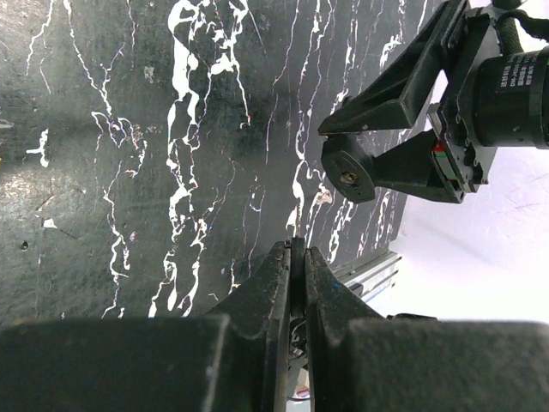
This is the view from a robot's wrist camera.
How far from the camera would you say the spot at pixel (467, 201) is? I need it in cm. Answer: ~61.9 cm
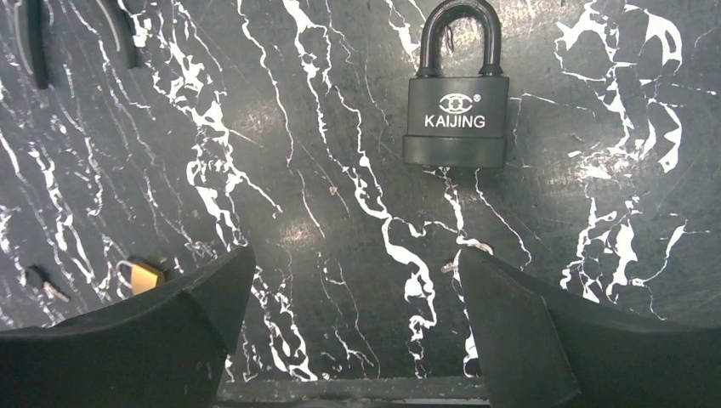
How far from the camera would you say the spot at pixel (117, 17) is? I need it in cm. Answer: ~27.1 cm
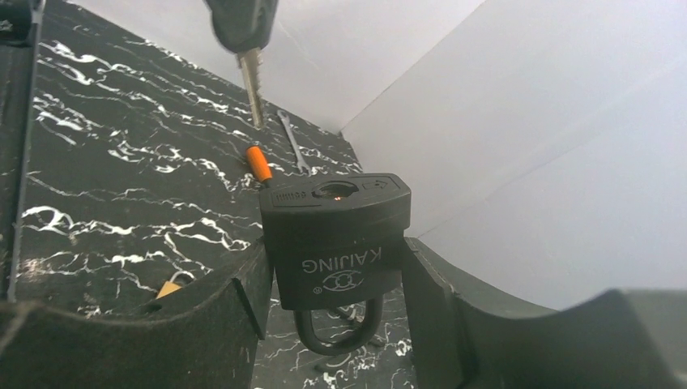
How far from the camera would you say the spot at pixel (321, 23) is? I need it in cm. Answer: ~73.5 cm
